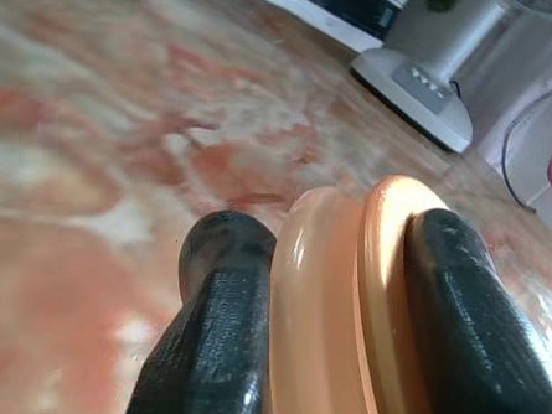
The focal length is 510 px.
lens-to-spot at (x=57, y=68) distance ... 0.330m
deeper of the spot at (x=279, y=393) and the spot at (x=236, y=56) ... the spot at (x=236, y=56)
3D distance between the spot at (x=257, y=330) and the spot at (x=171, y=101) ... 0.340m
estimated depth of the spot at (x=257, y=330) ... 0.066m
